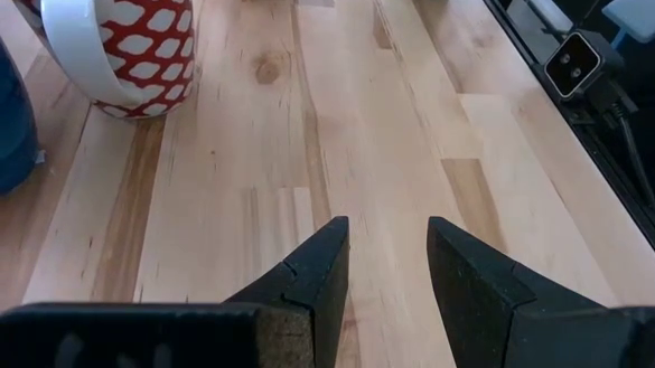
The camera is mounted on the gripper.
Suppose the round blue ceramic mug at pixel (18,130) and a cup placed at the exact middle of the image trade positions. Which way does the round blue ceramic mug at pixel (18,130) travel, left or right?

right

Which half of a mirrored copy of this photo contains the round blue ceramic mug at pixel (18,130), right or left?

right

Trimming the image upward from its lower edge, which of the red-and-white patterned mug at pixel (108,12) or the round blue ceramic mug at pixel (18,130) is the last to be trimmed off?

the red-and-white patterned mug

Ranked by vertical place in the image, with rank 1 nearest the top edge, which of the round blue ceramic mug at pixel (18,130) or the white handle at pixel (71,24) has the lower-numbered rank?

the white handle

